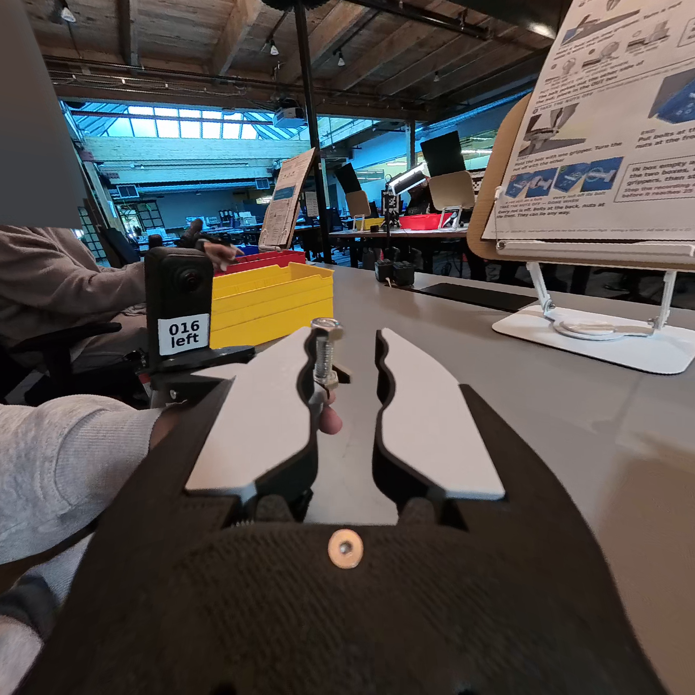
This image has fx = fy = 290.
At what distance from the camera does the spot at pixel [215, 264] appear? 91.2 centimetres
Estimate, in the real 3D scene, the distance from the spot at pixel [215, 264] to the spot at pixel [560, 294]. 92.5 centimetres
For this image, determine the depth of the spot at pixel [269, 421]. 8.0 centimetres
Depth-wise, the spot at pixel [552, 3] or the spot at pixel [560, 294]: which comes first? the spot at pixel [560, 294]
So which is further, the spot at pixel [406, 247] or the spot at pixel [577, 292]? the spot at pixel [406, 247]
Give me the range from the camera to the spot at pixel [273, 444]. 7.3 centimetres
